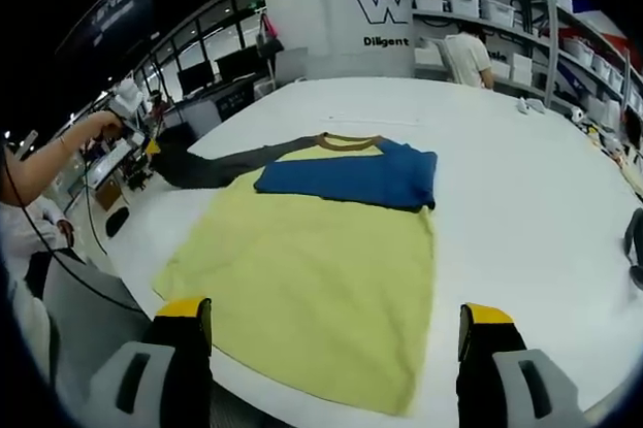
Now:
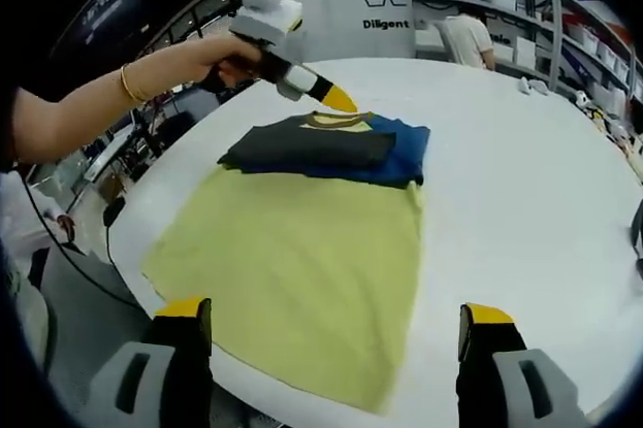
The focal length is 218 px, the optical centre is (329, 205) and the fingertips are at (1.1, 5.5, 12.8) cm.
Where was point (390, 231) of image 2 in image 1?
[406, 252]
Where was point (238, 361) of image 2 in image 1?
[256, 372]
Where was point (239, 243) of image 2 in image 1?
[258, 264]
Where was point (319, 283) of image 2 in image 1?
[340, 300]
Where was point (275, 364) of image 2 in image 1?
[295, 376]
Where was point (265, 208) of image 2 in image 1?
[283, 230]
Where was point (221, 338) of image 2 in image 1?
[238, 352]
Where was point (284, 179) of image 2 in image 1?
[299, 201]
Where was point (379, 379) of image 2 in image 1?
[400, 385]
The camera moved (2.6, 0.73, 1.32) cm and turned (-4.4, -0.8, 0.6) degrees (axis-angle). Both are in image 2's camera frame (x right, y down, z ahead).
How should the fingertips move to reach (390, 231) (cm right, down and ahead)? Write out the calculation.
Match in image 1: (406, 252)
Lens distortion: too large to triangulate
Estimated depth: about 21.9 cm
Right of the camera: about 6.3 cm
Down from the camera: about 2.7 cm
Offset = (right, down, depth) - fingertips = (6.3, 2.7, 21.9) - (1.1, 5.5, 12.8) = (5.2, -2.8, 9.1) cm
Between the fingers? no
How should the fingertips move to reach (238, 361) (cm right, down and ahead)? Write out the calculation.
Match in image 1: (256, 372)
Lens distortion: too large to triangulate
Estimated depth: about 14.9 cm
Right of the camera: about -8.4 cm
Down from the camera: about 14.4 cm
Offset = (right, down, depth) - fingertips = (-8.4, 14.4, 14.9) - (1.1, 5.5, 12.8) = (-9.5, 8.9, 2.1) cm
Between the fingers? no
